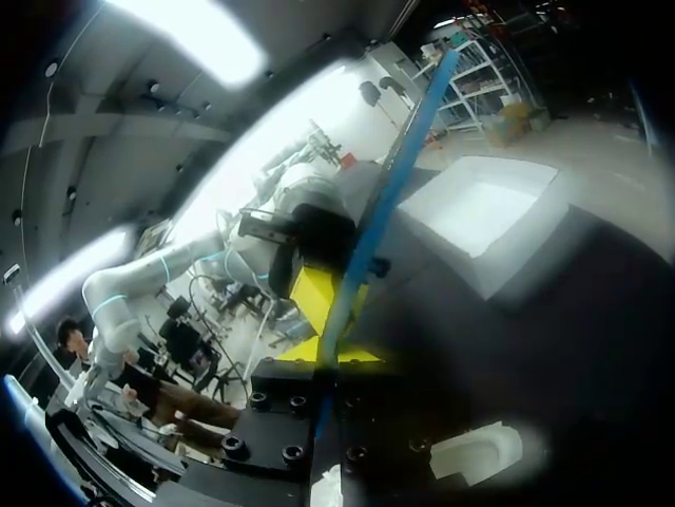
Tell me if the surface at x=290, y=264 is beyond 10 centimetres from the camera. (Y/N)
Y
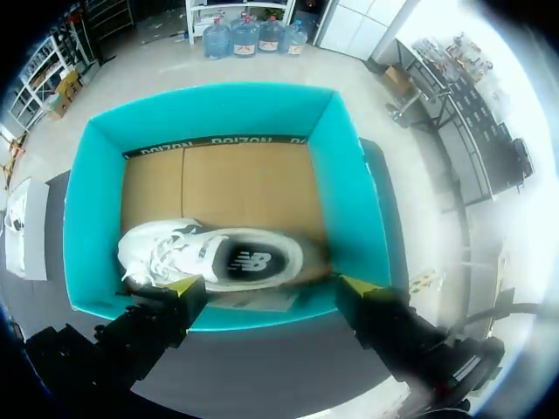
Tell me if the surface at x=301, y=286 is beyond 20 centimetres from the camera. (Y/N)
Y
